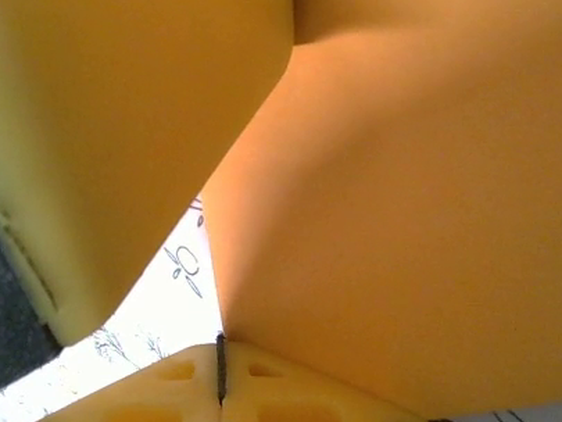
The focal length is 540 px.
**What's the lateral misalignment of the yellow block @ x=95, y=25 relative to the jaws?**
left 0.4 inches

